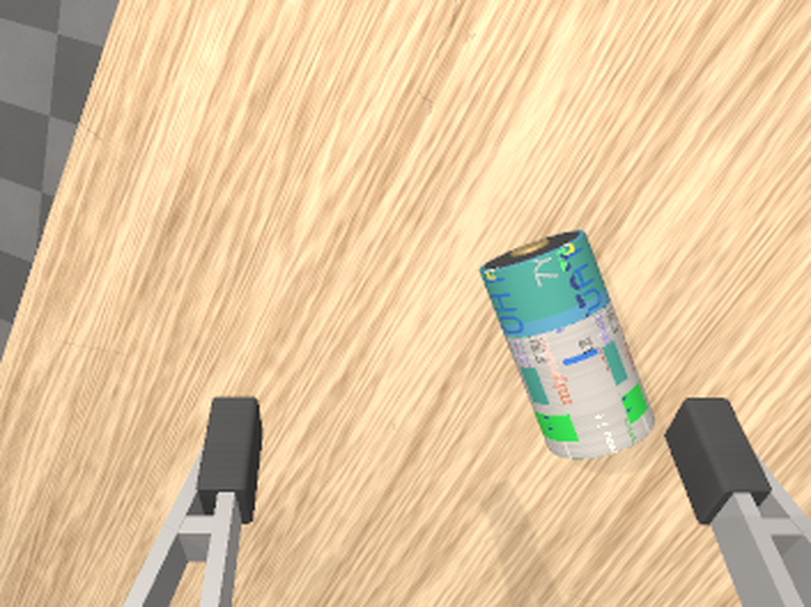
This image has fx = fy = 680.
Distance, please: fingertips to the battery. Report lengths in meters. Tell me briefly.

Distance from the fingertips to the battery: 0.073 m.

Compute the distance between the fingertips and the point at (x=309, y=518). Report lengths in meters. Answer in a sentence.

The distance from the fingertips to the point at (x=309, y=518) is 0.165 m.

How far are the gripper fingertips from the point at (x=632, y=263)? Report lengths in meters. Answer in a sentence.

The distance from the fingertips to the point at (x=632, y=263) is 0.109 m.

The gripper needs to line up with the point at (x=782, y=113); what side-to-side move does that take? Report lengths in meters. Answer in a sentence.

Laterally, the point at (x=782, y=113) lies away from the gripper tips by 0.098 m to the right.

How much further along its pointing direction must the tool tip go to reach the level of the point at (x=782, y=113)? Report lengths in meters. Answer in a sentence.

The forward distance from the fingertips along the gripper's pointing direction to the point at (x=782, y=113) is 0.093 m.

